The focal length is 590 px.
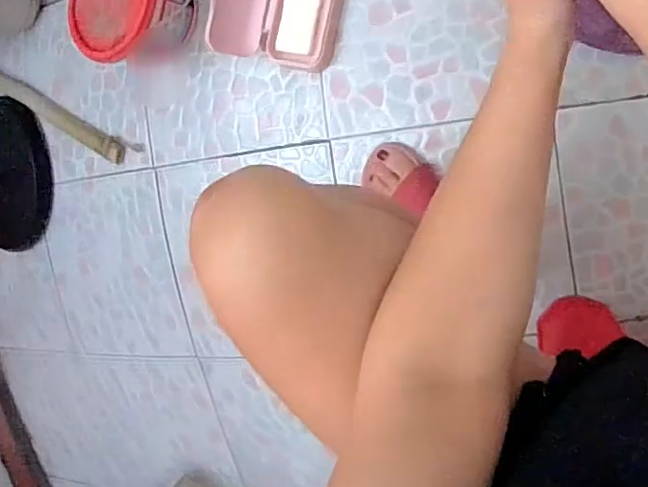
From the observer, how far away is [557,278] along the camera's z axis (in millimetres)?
716

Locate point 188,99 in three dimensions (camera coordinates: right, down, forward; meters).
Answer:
(-0.205, -0.188, 0.812)

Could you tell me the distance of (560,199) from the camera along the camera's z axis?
2.266 ft

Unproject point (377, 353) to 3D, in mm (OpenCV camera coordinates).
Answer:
(26, 59, 315)

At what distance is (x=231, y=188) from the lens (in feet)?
1.16

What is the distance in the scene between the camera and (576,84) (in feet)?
2.06

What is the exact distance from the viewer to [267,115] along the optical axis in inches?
30.87

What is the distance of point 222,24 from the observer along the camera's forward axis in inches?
30.06

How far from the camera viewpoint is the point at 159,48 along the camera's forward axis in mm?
797

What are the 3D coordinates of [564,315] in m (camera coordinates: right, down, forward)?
(0.294, 0.096, 0.688)

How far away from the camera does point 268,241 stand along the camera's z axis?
0.35 m

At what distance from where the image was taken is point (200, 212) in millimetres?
350
